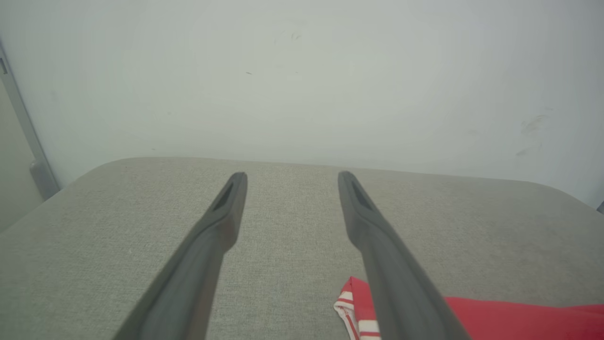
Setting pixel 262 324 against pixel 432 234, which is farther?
pixel 432 234

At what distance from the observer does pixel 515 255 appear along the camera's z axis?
1.017 ft

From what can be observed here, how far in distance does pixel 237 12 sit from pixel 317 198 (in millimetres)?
448

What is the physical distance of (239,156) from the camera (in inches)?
26.83

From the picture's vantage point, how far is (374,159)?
696mm

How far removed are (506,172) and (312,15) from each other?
2.492ft

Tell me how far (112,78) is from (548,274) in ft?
3.044

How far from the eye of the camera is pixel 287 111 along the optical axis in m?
0.622

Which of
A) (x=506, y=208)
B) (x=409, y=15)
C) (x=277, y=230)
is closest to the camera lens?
(x=277, y=230)

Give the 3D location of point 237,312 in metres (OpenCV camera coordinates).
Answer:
(-0.060, 0.145, 0.218)

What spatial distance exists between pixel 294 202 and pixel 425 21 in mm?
518

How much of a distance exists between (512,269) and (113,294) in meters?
0.465

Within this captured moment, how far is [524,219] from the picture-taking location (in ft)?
1.275

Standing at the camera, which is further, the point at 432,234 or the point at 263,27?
the point at 263,27

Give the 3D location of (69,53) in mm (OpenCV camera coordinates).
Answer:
(-570, -265, 543)

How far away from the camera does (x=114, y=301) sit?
0.216 m

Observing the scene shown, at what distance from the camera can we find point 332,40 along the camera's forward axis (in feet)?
1.788

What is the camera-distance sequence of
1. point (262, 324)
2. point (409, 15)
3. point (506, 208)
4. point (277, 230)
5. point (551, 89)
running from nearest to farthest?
point (262, 324) → point (277, 230) → point (506, 208) → point (409, 15) → point (551, 89)

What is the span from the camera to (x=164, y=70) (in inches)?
22.39

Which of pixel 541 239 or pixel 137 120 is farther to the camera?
pixel 137 120

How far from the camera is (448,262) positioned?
0.290m

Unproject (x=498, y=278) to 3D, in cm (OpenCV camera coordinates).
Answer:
(24.4, 14.6, 27.5)

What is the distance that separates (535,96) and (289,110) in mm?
684
